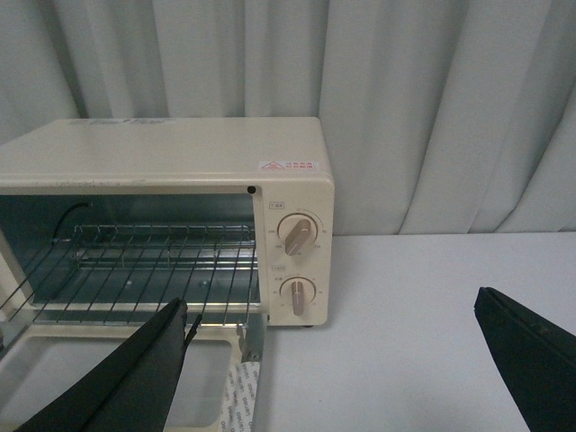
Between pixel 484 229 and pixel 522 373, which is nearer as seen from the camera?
pixel 522 373

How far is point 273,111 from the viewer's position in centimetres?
47.4

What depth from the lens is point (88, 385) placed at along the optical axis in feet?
0.22

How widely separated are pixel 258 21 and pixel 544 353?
0.43m

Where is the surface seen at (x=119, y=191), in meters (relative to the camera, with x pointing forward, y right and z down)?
(0.307, -0.146, -0.025)

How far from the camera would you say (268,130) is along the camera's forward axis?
16.47 inches

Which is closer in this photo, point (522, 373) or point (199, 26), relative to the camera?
point (522, 373)

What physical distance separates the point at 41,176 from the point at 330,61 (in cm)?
33.0

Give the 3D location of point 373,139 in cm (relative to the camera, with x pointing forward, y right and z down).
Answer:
(49.5, 11.7, -11.2)

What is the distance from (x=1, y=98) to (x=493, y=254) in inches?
27.92

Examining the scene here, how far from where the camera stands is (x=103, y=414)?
0.207ft

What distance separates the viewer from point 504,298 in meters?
0.09

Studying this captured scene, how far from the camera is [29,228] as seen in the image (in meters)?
0.39

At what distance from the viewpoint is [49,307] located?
38.5 cm

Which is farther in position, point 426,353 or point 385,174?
point 385,174

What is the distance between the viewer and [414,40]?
43.2 centimetres

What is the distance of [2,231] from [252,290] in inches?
10.17
